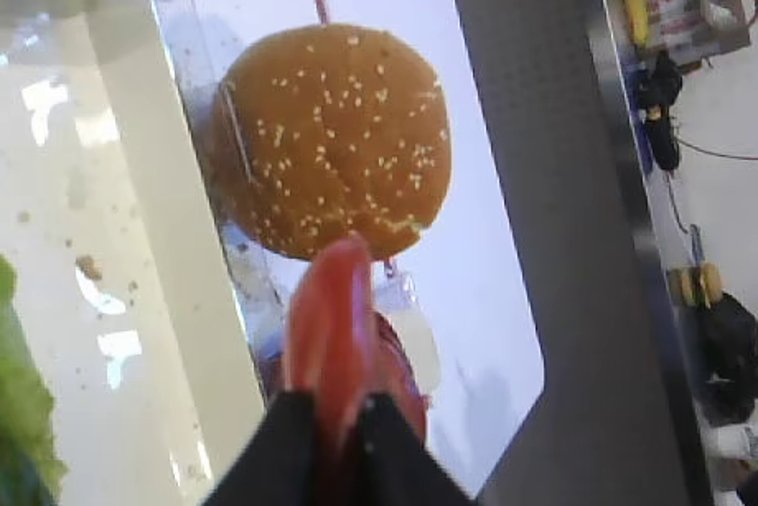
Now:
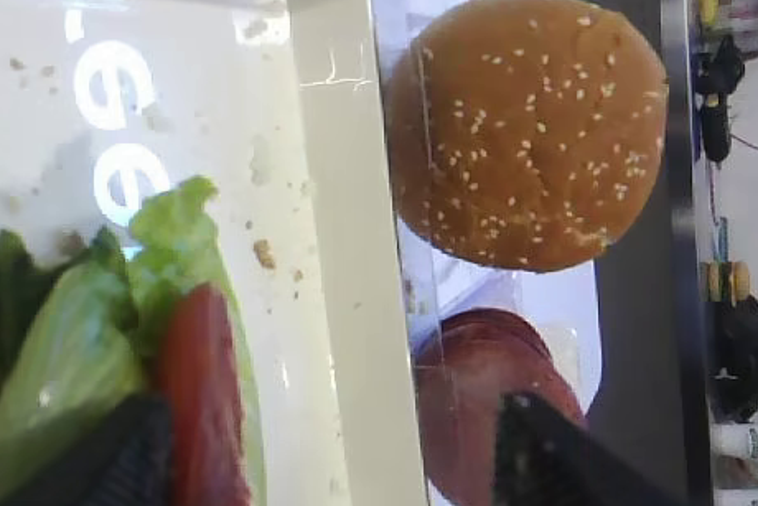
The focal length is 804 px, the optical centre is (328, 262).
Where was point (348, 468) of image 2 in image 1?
[209, 459]
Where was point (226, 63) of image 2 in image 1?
[31, 109]
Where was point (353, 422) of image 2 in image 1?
[207, 416]
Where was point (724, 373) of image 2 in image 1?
[715, 377]
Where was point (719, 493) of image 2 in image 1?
[721, 495]
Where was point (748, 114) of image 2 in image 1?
[698, 123]
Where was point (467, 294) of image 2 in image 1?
hidden
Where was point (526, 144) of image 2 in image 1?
[321, 149]
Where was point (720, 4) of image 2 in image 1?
[651, 23]
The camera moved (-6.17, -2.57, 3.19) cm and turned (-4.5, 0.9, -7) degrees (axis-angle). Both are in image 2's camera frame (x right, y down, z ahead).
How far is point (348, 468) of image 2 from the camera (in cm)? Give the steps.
Match in image 1: (209, 459)
Lens distortion: small
Without the rotation = (209, 459) rotated by (4.5, -0.9, 7) degrees = (179, 377)
Disparity in x = 179 - 348 = -169 px
Pixels from centre = 179 - 328 = -149 px
Depth = (focal length × move right - pixels from centre × move ahead) / disparity = (804 × (-6.17) - (-149) × 3.19) / (-169) = (-4960.68 - (-475.31)) / (-169) = -4485.37 / (-169) = 26.5 cm
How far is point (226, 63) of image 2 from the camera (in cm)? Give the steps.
Match in image 1: (31, 109)
Lens distortion: small
Without the rotation = (31, 109) rotated by (4.5, -0.9, 7) degrees = (36, 4)
Disparity in x = 36 - 226 = -190 px
Pixels from centre = 36 - 328 = -292 px
Depth = (focal length × move right - pixels from centre × move ahead) / disparity = (804 × (-6.17) - (-292) × 3.19) / (-190) = (-4960.68 - (-931.48)) / (-190) = -4029.2 / (-190) = 21.2 cm
